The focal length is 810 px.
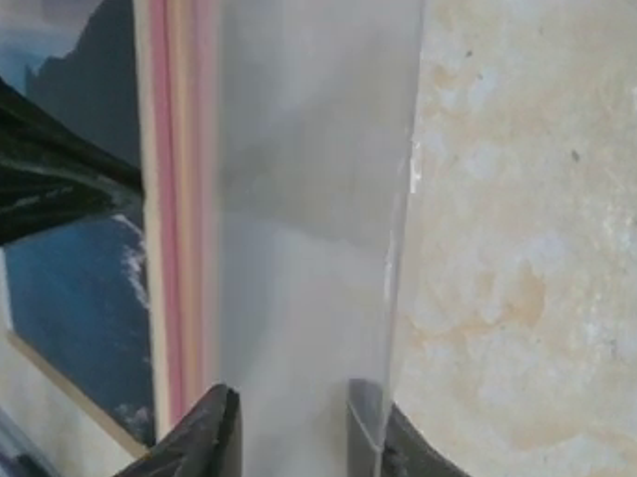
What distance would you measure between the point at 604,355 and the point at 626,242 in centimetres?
3.4

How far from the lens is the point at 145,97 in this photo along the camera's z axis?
1.241 ft

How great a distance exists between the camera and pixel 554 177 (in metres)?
0.230

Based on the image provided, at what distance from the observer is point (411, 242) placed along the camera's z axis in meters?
0.279

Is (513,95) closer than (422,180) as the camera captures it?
Yes

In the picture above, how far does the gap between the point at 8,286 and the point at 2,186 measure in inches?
12.95

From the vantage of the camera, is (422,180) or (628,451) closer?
(628,451)

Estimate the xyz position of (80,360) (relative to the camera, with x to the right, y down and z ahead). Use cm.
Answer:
(-16.3, 8.5, 54.7)

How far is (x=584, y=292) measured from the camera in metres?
0.227

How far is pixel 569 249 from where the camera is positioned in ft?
0.754

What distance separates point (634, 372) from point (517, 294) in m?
0.043

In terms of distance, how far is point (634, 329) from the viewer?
0.711ft

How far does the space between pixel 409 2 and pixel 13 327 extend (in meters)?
0.515

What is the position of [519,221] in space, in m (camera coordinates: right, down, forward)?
(0.060, -0.005, 0.242)

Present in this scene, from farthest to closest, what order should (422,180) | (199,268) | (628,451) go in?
(199,268) → (422,180) → (628,451)

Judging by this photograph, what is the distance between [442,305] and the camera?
272mm

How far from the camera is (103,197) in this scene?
1.247 feet

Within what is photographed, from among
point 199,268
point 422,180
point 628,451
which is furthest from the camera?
point 199,268

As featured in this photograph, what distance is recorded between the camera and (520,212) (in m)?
0.241

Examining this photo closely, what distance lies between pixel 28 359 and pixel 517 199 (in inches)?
20.59

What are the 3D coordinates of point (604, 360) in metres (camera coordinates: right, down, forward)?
(0.081, 0.035, 0.225)

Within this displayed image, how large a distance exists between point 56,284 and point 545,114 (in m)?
0.422
